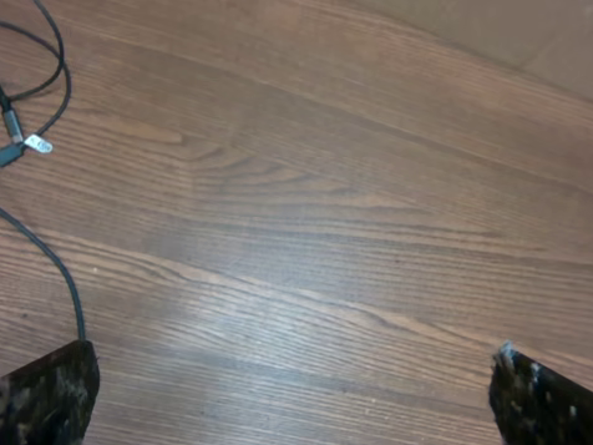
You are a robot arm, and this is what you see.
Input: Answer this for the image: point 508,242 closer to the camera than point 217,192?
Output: No
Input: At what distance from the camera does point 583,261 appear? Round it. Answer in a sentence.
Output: From where the picture was taken, point 583,261 is about 49 centimetres away.
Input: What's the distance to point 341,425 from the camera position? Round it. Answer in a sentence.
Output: The range from the camera to point 341,425 is 36 centimetres.
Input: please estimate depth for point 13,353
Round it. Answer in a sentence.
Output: The scene depth at point 13,353 is 31 centimetres.
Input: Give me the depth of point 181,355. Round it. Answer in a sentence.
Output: In camera coordinates, point 181,355 has a depth of 34 centimetres.
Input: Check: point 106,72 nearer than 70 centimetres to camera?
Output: Yes
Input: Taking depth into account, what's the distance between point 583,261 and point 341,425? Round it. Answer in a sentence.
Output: As the crow flies, point 583,261 to point 341,425 is 37 centimetres.
